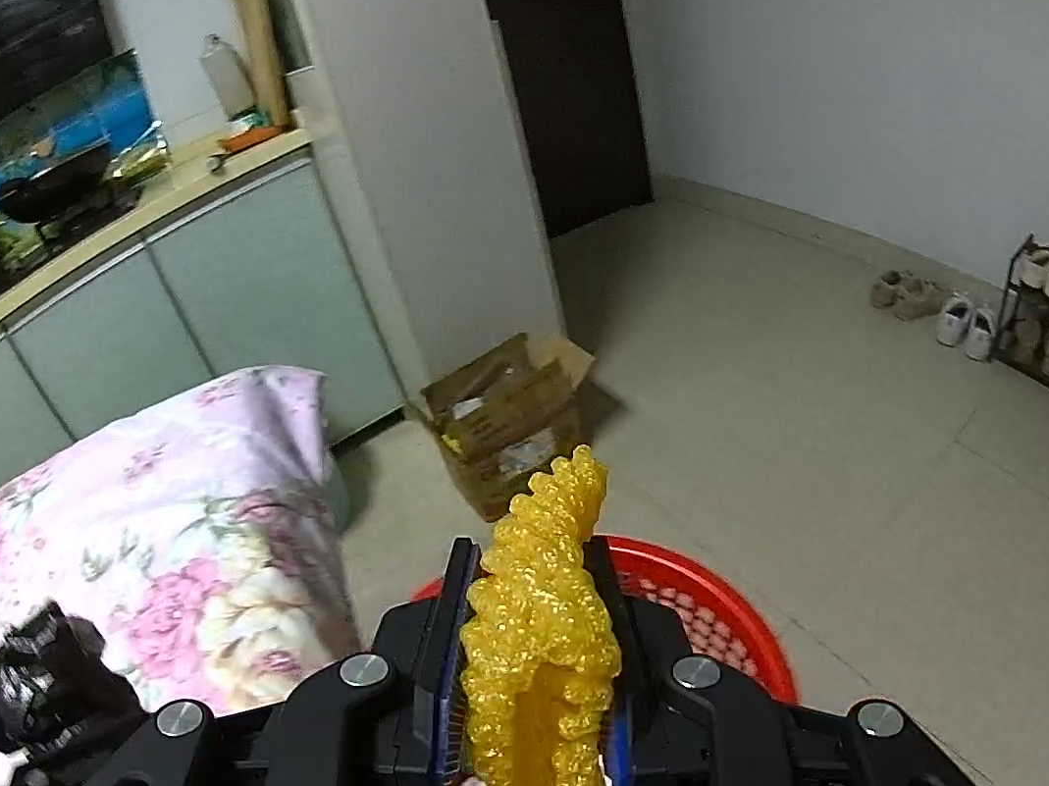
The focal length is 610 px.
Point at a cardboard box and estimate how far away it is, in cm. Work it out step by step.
Position in the image: (505, 411)
Opposite edges: (444, 463), (580, 382)
Apparent size = √((580 - 444)² + (463 - 382)²) = 158 px
True size ≈ 30.4 cm
Distance = focal length · true size / apparent size = 610 · 30.4 / 158 = 117.4 cm
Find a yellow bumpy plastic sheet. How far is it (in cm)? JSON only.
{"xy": [544, 659], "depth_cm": 7.8}
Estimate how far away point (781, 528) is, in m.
1.045
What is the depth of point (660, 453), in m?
1.262
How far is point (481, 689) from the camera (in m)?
0.078
